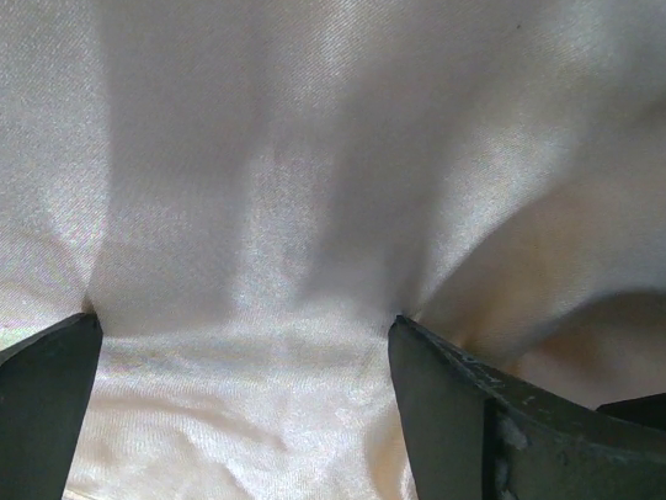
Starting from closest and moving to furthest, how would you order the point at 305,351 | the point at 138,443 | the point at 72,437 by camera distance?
the point at 72,437 < the point at 305,351 < the point at 138,443

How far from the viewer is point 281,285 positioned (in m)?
0.14

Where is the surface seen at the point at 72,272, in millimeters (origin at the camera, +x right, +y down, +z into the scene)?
(-66, 6, 128)

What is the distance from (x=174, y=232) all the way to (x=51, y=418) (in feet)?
0.16

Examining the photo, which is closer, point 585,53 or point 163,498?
point 585,53

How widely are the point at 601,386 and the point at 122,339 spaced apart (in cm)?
13.3

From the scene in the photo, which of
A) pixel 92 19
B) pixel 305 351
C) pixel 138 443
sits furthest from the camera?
pixel 138 443

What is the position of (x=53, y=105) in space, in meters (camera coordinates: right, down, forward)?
(-0.058, -0.030, 0.104)

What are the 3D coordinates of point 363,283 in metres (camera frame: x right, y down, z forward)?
(0.007, 0.009, 0.140)

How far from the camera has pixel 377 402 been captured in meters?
0.17

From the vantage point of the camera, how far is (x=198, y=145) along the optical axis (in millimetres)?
113

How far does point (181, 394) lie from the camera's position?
0.16 m

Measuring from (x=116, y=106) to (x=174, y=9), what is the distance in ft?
0.08

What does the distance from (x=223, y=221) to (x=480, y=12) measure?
0.220 feet

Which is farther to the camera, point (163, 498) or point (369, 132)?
point (163, 498)

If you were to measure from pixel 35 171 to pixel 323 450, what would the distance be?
0.419 feet

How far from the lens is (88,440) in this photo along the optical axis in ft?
0.56

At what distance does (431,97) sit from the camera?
11.1 centimetres

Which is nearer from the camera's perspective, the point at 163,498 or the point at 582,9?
the point at 582,9

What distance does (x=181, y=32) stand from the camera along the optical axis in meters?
0.10

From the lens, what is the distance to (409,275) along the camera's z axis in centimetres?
14.0

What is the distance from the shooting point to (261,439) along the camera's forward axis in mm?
177

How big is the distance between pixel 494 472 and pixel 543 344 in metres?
0.08
